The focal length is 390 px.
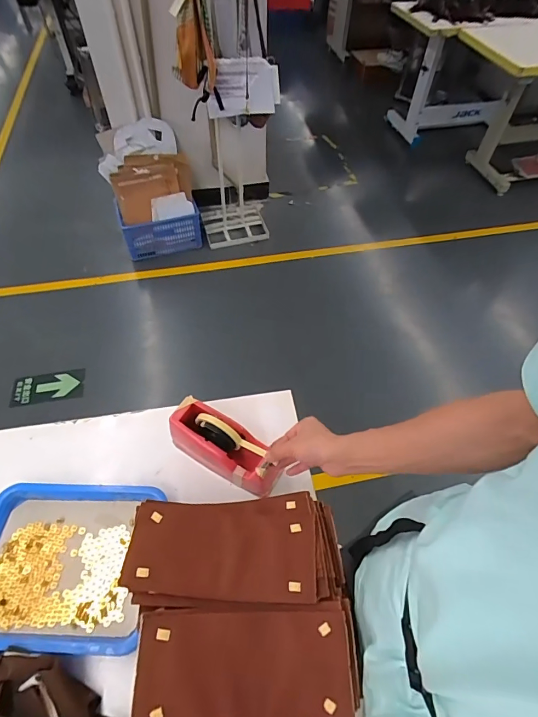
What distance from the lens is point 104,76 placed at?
166.7 cm

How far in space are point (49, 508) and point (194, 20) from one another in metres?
1.514

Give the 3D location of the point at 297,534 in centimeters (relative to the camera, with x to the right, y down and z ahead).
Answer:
(4.0, 24.6, 54.9)

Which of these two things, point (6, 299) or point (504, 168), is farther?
point (504, 168)

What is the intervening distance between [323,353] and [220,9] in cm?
163.7

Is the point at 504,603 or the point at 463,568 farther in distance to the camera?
the point at 463,568

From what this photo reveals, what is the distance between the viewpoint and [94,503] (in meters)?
0.643

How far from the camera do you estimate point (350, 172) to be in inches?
93.07

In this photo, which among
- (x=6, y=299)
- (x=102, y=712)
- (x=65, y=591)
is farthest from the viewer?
(x=6, y=299)

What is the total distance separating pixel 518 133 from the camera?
2.199 m

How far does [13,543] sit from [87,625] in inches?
6.95

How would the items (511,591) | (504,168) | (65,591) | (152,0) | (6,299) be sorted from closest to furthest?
1. (511,591)
2. (65,591)
3. (152,0)
4. (6,299)
5. (504,168)

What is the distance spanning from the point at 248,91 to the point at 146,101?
48.1 centimetres

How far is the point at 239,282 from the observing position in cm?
201.6

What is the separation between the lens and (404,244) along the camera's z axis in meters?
2.066

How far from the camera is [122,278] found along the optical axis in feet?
6.091

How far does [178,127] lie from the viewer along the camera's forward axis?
1661mm

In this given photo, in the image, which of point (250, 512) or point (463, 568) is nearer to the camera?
point (463, 568)

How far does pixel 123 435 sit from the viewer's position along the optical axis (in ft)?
2.386

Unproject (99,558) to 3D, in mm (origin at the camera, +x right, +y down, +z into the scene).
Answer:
(-259, 306, 602)

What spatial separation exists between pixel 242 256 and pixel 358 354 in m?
0.951

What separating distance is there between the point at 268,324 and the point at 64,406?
1.125 meters

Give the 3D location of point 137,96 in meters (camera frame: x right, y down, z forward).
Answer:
(-0.557, -1.115, 1.669)
